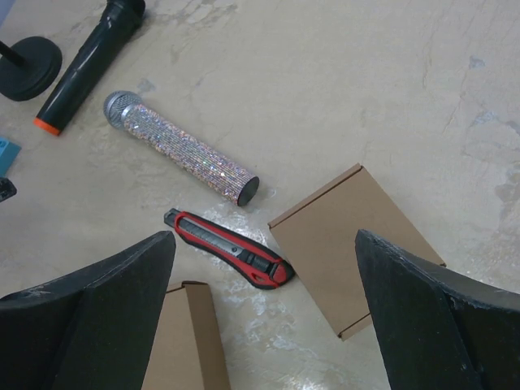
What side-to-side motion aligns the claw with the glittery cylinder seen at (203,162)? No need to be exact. Left 7 centimeters.
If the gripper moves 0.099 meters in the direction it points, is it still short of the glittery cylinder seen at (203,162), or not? Yes.
